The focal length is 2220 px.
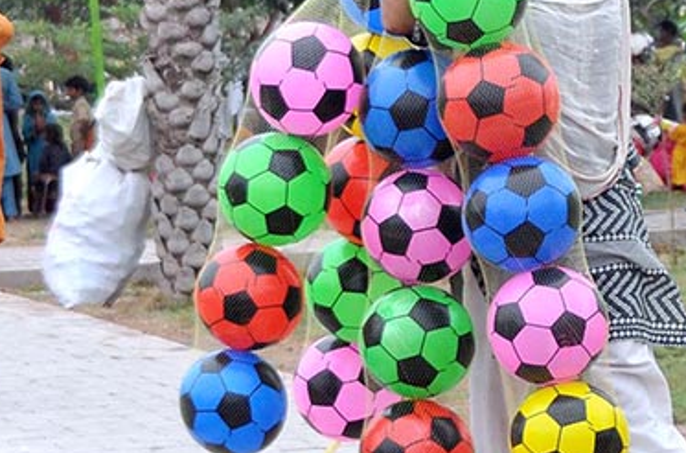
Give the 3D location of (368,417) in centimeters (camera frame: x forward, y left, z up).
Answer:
(553, -6, -47)

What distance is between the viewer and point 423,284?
17.3 ft

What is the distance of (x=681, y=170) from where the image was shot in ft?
69.1

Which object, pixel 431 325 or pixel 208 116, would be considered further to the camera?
pixel 208 116

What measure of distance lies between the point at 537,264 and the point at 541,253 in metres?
0.04

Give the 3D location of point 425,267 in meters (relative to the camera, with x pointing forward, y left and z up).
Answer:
(5.21, -0.19, -0.10)

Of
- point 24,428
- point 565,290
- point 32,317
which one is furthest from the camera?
point 32,317

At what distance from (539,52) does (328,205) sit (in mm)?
659

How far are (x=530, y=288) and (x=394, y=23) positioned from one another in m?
0.76

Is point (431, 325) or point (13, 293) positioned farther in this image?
point (13, 293)

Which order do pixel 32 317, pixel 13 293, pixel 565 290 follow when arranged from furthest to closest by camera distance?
pixel 13 293
pixel 32 317
pixel 565 290

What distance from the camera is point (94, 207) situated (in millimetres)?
12262

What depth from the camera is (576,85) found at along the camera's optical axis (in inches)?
215

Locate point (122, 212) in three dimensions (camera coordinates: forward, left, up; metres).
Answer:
(12.32, 1.21, 0.08)

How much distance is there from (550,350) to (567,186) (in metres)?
0.38

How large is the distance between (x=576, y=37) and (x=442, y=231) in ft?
2.10

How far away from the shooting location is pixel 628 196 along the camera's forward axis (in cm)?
554

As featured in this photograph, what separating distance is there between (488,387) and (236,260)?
731mm

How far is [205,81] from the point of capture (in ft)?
43.2

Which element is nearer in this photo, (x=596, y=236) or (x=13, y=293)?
(x=596, y=236)

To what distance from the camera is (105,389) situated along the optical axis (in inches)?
355

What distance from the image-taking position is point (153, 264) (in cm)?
1489

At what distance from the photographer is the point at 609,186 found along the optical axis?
18.0 feet
